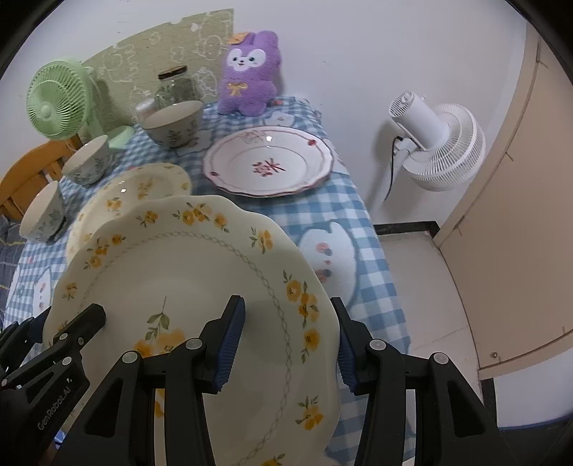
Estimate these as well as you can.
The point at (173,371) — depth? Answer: 59 mm.
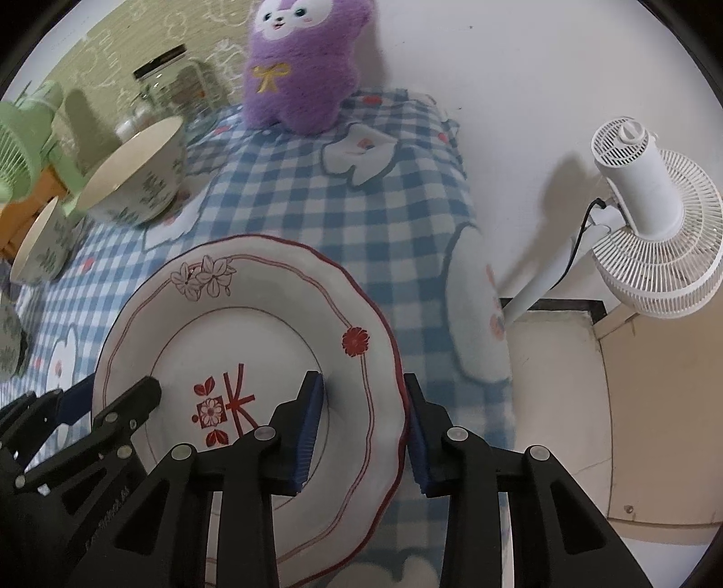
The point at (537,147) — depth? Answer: 335 mm.
